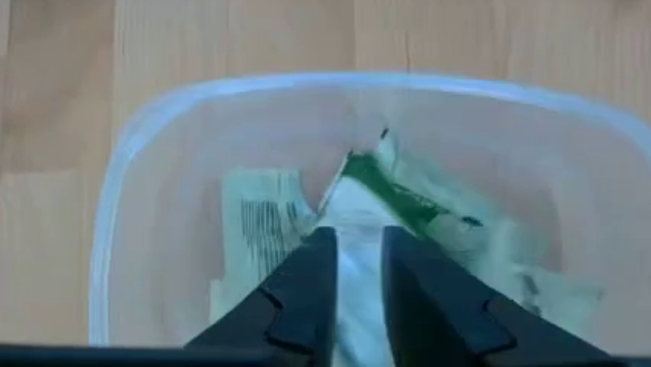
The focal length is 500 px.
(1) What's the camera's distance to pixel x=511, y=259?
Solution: ~0.154 metres
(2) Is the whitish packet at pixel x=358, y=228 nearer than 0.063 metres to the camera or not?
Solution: no
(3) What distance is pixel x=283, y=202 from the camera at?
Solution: ~0.162 metres
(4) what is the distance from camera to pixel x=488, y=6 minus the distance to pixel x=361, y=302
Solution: ~0.028 metres
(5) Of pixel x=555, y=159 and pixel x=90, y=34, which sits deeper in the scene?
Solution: pixel x=90, y=34
